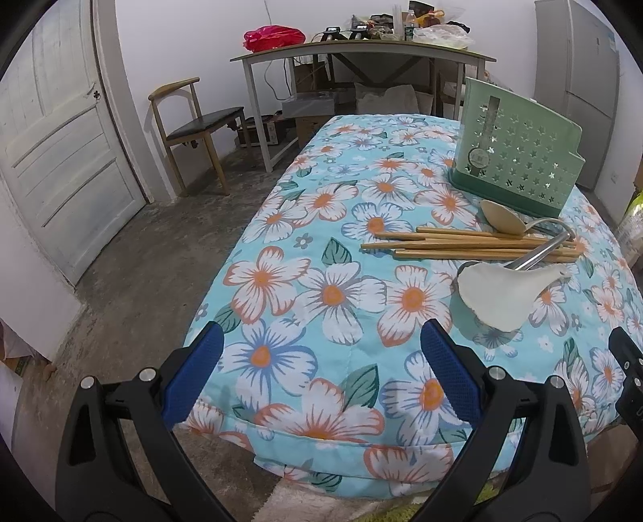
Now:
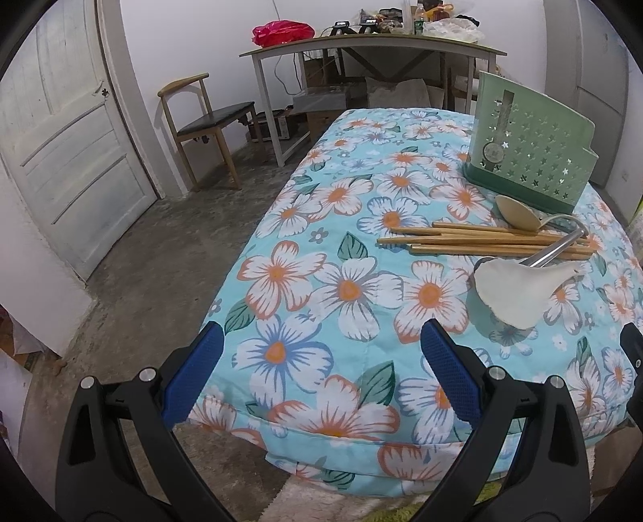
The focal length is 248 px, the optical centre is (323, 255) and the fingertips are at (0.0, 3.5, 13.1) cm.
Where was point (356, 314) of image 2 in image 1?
[340, 318]
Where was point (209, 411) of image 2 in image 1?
[197, 415]
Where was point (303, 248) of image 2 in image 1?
[288, 253]
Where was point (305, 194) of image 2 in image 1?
[291, 200]
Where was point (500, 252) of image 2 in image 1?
[485, 256]
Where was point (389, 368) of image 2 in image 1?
[372, 371]
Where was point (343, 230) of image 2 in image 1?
[327, 236]
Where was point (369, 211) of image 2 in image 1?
[353, 216]
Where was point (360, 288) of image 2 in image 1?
[344, 293]
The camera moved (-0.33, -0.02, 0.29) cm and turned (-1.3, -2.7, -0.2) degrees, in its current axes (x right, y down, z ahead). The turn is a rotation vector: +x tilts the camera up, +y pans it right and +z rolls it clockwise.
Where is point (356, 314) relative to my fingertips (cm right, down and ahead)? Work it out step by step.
In image 1: (340, 318)
Lens distortion: small
With the camera's turn undone = (340, 318) rotated by (1.3, 2.7, 0.2) degrees = (351, 312)
Shift in x = 351 − 356 = -5 px, too small to triangulate
Depth by eye ≈ 16.7 cm
Right of the camera = (x − centre x) × depth ÷ focal length = (356 − 323) × 16.7 ÷ 248 = 2.2 cm
Down from the camera = (y − centre y) × depth ÷ focal length = (314 − 255) × 16.7 ÷ 248 = 4.0 cm
Offset = (right, down, depth) − fingertips = (2.2, 4.0, 16.7) − (0.0, 3.5, 13.1) = (2.2, 0.5, 3.6) cm
If I closed now, would that point be between the fingertips? no
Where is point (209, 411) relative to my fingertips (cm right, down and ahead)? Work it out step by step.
In image 1: (197, 415)
Lens distortion: too large to triangulate
Depth by eye ≈ 14.0 cm
Right of the camera ≈ -8.3 cm
Down from the camera ≈ 11.4 cm
Offset = (right, down, depth) − fingertips = (-8.3, 11.4, 14.0) − (0.0, 3.5, 13.1) = (-8.3, 7.9, 0.9) cm
If I closed now, would that point be between the fingertips? no
